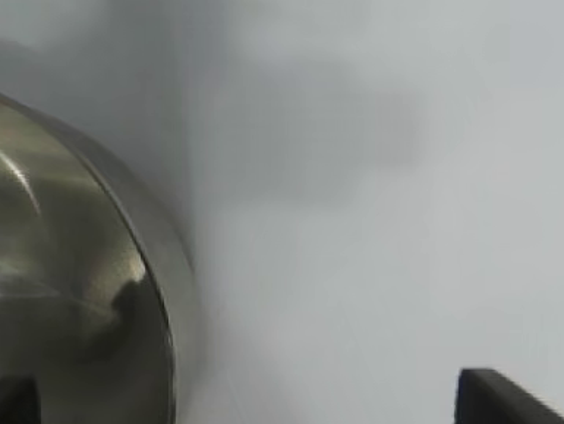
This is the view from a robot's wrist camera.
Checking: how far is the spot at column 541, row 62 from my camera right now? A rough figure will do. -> about 30 cm
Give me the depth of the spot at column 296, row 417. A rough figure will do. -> about 34 cm
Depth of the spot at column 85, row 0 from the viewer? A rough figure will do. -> about 35 cm
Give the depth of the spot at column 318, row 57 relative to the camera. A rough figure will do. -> about 32 cm
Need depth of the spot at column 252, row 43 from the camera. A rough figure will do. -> about 33 cm
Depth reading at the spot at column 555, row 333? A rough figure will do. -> about 31 cm
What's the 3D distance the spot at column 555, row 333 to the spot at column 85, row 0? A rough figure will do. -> about 25 cm
